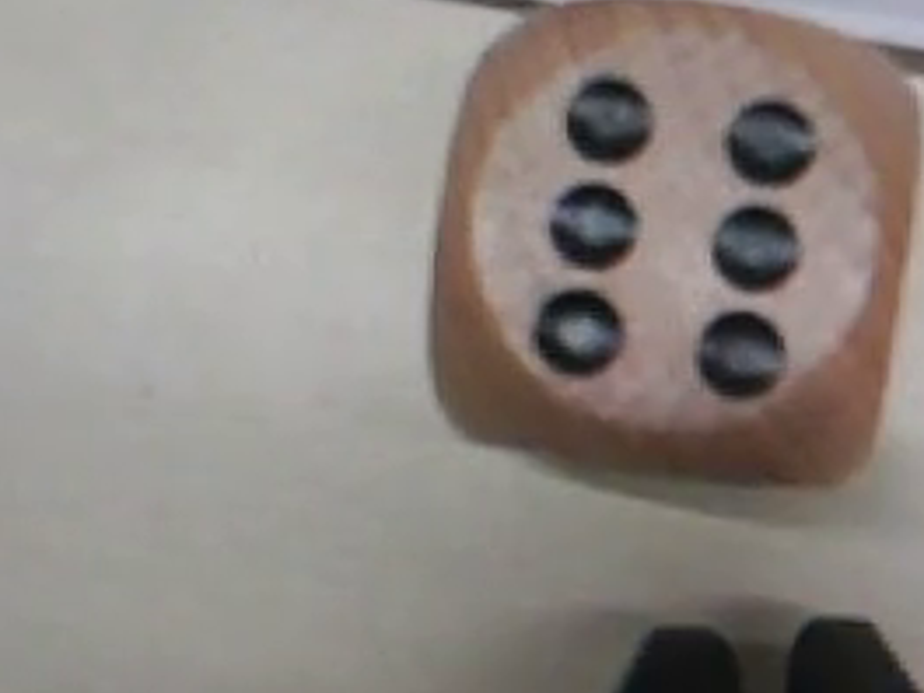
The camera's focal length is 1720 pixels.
> Could you tell me the width of the die? Tell me briefly.
Just about 2.9 cm.
